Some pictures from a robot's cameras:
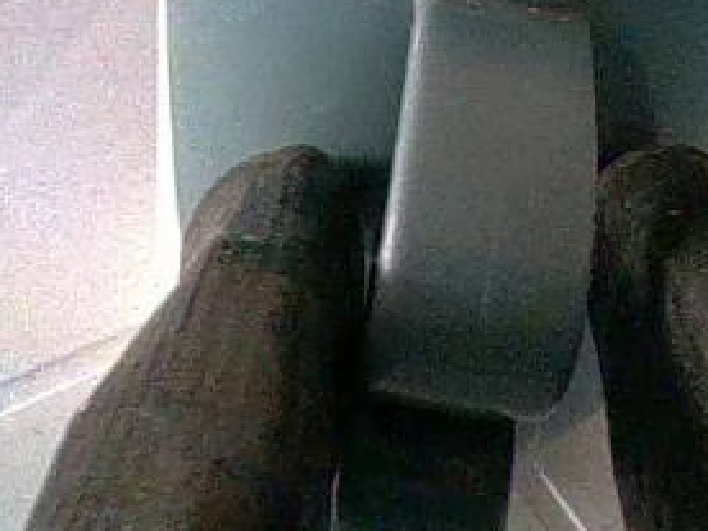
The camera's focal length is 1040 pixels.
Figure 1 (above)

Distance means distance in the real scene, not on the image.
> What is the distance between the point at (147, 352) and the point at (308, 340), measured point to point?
1cm
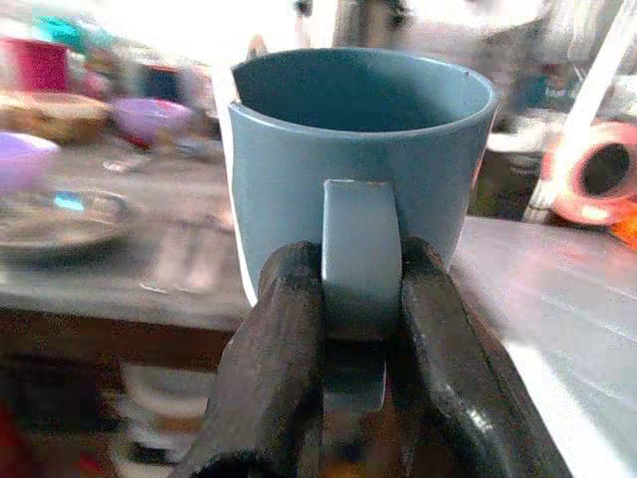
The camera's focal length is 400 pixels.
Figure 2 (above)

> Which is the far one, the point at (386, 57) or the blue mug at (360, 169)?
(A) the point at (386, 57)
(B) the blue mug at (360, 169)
(A) the point at (386, 57)
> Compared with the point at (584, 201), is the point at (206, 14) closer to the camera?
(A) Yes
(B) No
(B) No
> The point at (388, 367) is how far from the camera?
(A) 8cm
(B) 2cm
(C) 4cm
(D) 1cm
(A) 8cm
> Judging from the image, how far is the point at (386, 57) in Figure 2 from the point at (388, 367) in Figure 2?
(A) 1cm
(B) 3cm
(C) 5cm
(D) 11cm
(D) 11cm
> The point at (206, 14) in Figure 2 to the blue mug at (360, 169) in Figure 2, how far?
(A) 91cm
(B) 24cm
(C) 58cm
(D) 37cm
(A) 91cm
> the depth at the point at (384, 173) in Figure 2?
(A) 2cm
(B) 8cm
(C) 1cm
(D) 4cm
(B) 8cm
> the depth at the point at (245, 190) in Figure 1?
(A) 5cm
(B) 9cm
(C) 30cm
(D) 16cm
(B) 9cm
